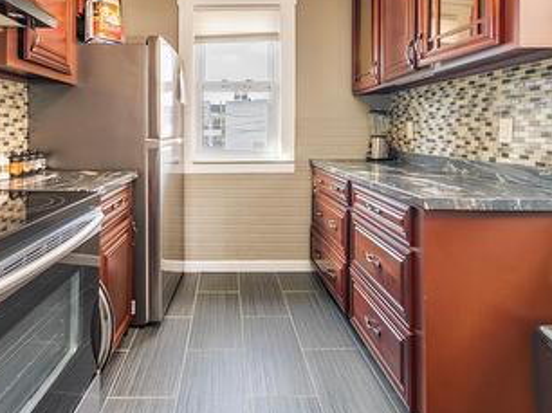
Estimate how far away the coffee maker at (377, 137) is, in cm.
325.3
